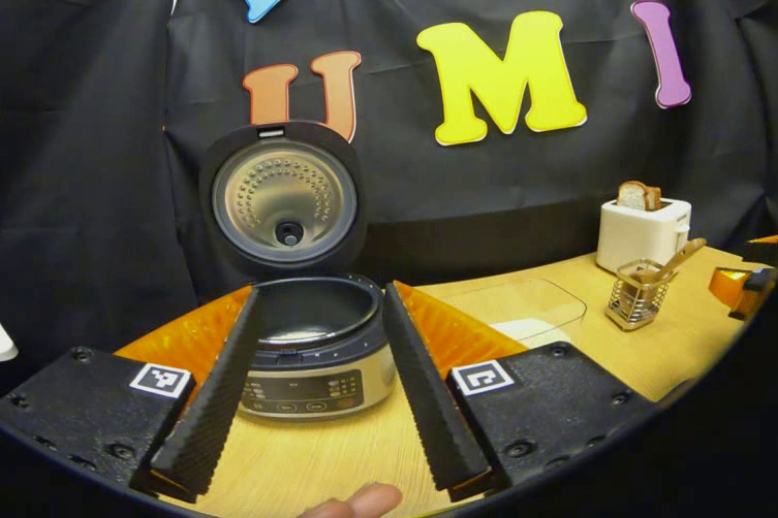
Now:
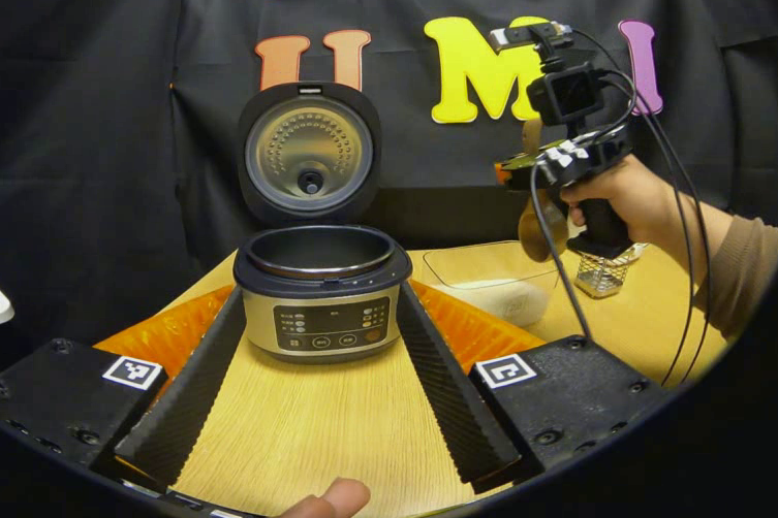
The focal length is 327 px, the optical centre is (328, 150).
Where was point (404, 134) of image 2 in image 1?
[407, 162]
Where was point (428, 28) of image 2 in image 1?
[421, 39]
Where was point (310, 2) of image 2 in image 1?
[295, 26]
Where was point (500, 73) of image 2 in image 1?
[508, 81]
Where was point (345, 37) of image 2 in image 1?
[334, 60]
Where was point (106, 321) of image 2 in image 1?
hidden
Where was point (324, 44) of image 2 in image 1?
[313, 71]
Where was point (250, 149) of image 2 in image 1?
[217, 201]
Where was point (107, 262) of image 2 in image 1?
[116, 306]
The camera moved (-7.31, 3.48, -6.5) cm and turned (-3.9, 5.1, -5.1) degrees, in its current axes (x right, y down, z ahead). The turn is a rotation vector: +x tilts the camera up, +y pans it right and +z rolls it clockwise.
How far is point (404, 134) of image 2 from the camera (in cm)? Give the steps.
In image 1: (407, 162)
Lens distortion: small
With the camera's turn undone = (407, 162) rotated by (3.9, -5.1, 5.1) degrees = (376, 145)
Disparity in x = 376 − 404 = -28 px
Pixels from centre = 376 − 328 = 48 px
Depth = (focal length × move right − pixels from centre × move ahead) ÷ disparity = (327 × (-7.31) − 48 × (-6.5)) ÷ (-28) = (-2390.37 − (-312)) ÷ (-28) = -2078.37 ÷ (-28) = 74.2 cm
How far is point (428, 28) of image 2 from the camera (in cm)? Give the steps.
In image 1: (421, 39)
Lens distortion: too large to triangulate
Depth by eye ≈ 71.5 cm
